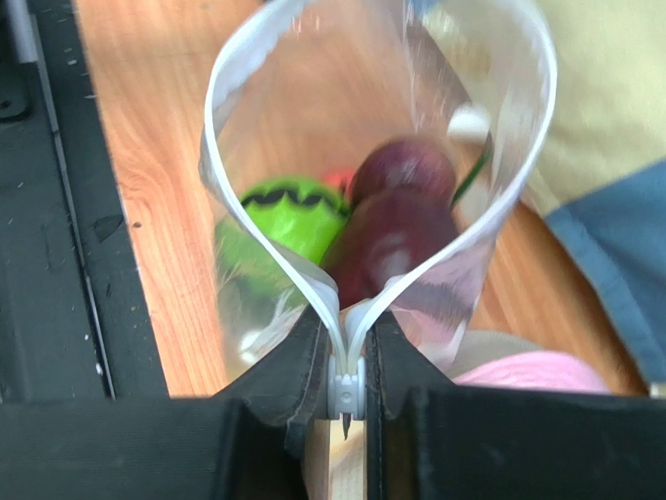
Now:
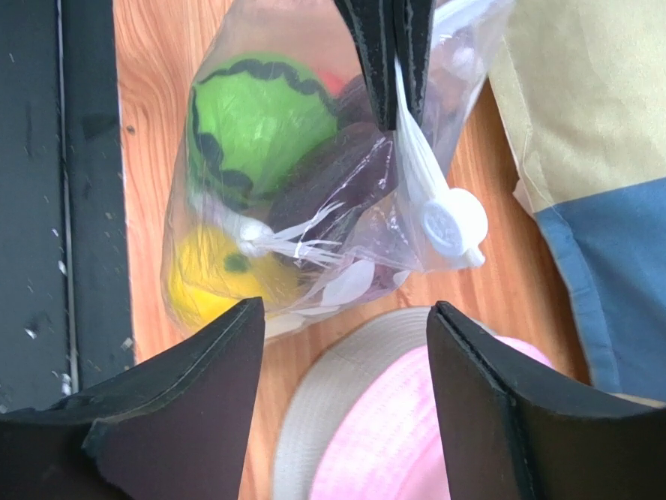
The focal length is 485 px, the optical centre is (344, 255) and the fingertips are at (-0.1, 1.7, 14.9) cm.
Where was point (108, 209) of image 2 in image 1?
[131, 303]
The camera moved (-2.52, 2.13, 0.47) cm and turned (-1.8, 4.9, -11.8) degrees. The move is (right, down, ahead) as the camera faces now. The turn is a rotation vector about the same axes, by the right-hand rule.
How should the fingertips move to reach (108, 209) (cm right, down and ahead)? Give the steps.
Same point in image 1: (131, 303)
Lens distortion: small
With the camera's turn undone = (131, 303) rotated by (1.8, -4.9, 11.8) degrees = (76, 239)
Disparity in x = 76 − 108 = -32 px
Pixels from centre = 76 − 344 = -268 px
Depth = (focal length × move right − pixels from centre × move ahead) / disparity = (485 × (-2.52) − (-268) × 0.47) / (-32) = (-1222.2 − (-125.96)) / (-32) = -1096.24 / (-32) = 34.3 cm
Right of the camera = (x − centre x) × depth / focal length = (108 − 344) × 34.3 / 485 = -16.7 cm
Down from the camera = (y − centre y) × depth / focal length = (209 − 255) × 34.3 / 485 = -3.3 cm
Offset = (right, down, depth) − fingertips = (-16.7, -3.3, 34.3) − (-0.1, 1.7, 14.9) = (-16.6, -5.0, 19.4) cm
Would the fingertips close on that exact spot? no
